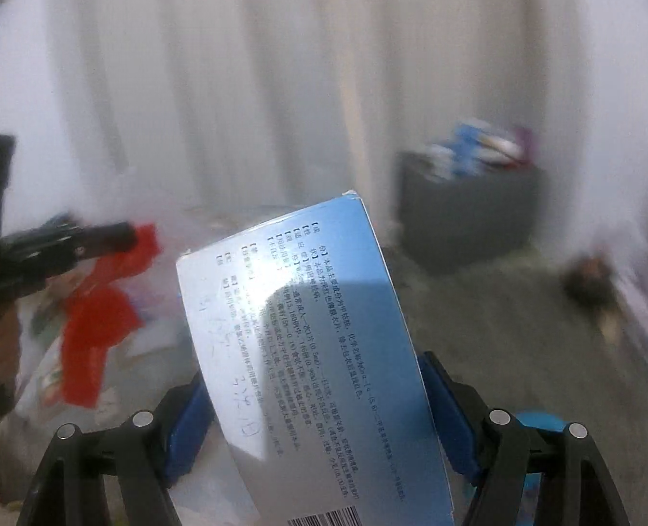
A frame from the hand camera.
> distance camera the spot at pixel (468, 301)
Answer in inches.
38.5 in.
> what depth is the spot at pixel (228, 335) at
Answer in inches.
3.8 in.
> What's the range from the camera to the spot at pixel (175, 423)? Answer in inches.
2.8 in.
> Depth reading at the spot at pixel (355, 427)? Answer in inches.
3.5 in.
> Going by depth from the camera, is the spot at pixel (480, 177) the nearer one relative to the spot at pixel (327, 390)? Return a boolean.
False
